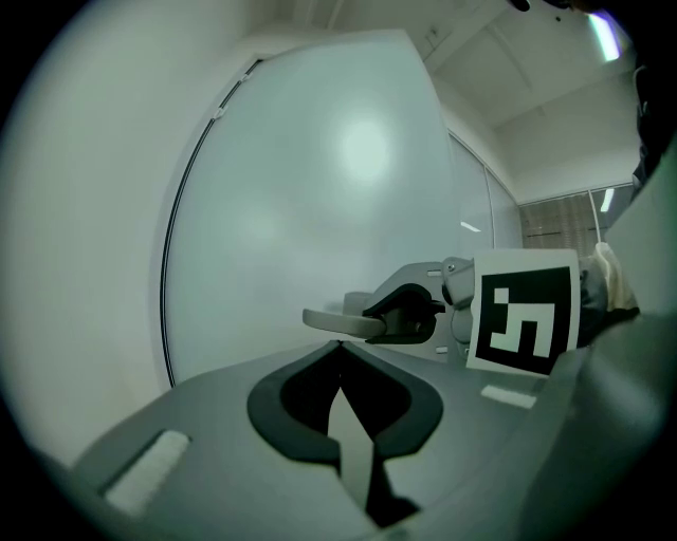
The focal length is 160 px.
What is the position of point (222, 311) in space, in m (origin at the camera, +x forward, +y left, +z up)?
(0.478, 0.406, -0.150)

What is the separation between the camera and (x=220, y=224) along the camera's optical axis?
0.474 m

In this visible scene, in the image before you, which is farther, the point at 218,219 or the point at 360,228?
the point at 360,228

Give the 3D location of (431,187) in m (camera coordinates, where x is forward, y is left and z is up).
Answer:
(0.776, -0.524, 0.460)

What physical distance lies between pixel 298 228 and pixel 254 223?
16.0 centimetres

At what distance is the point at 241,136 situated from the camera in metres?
0.475

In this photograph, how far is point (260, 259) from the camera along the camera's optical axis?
52.5 centimetres

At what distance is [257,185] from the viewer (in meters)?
0.510

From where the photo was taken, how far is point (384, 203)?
0.668 meters

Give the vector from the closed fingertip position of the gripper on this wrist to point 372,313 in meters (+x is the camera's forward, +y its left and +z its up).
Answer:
(0.074, -0.033, 0.000)

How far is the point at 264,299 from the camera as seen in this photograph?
531 millimetres

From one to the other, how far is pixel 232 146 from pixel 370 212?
2.090ft

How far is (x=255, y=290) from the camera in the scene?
519 millimetres

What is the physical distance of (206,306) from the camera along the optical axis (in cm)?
45.7

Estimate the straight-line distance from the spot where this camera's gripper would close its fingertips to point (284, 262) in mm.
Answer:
492

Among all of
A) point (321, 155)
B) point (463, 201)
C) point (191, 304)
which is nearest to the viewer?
point (191, 304)

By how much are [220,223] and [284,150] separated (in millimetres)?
374

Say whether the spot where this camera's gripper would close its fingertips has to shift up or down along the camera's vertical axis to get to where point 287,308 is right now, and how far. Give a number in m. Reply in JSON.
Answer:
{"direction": "down", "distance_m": 0.092}

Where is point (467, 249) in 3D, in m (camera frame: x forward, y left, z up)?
(0.906, -0.866, 0.125)

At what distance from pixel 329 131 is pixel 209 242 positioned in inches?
26.69

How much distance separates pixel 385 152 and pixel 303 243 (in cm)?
60.7

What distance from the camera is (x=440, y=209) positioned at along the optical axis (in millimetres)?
804

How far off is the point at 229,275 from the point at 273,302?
0.183 metres

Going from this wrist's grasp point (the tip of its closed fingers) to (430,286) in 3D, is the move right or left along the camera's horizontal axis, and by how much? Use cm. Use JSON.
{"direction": "right", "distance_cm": 8.1}

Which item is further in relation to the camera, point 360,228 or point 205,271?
point 360,228

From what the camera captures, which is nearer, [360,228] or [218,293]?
[218,293]

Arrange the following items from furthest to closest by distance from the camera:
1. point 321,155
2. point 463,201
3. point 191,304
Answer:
point 463,201
point 321,155
point 191,304
